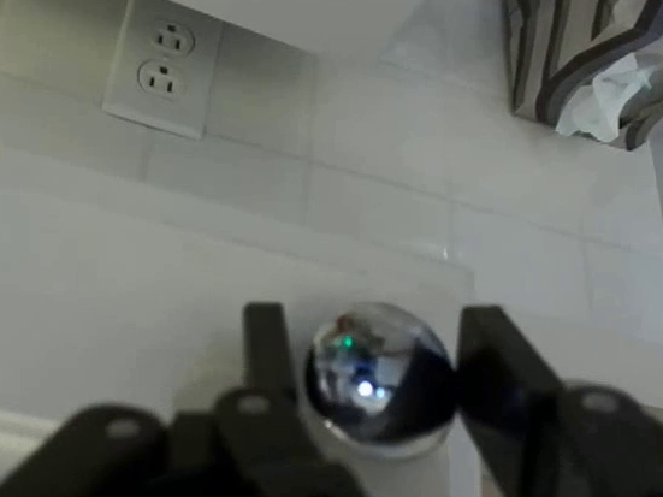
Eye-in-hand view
How far apart are point (348, 296) and the knob near (378, 378) in real space, point to point? Answer: Approx. 1.2 inches
For the log: distance between point (484, 94) and point (461, 120)? Answer: Approx. 1.6 inches
Point (149, 318) — depth? Answer: Approx. 7.0 inches
How far into the scene is the knob near (378, 378), counting from the camera? Answer: Approx. 6.7 inches
